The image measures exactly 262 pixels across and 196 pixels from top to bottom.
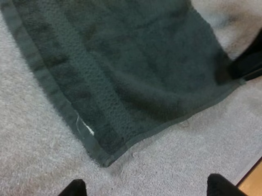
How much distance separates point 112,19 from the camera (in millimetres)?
318

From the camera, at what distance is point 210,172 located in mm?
301

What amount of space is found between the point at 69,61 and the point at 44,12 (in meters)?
0.066

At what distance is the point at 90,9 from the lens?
310 mm

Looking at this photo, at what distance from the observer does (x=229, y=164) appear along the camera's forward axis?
0.314m

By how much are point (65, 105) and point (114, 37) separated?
108 mm

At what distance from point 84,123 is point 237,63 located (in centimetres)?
21.9

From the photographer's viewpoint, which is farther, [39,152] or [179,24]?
[179,24]

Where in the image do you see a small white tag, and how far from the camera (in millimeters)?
(90, 131), 264 millimeters

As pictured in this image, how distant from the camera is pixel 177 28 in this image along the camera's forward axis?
0.351 meters

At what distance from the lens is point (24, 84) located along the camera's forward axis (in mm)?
256

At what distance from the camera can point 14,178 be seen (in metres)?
0.227

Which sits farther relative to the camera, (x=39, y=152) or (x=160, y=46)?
(x=160, y=46)

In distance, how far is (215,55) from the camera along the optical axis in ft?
1.194

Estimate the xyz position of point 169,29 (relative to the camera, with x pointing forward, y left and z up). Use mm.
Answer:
(345, -45, 101)

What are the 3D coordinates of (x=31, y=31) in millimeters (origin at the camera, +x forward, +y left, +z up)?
(275, 114, 77)

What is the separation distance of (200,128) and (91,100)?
5.53 inches
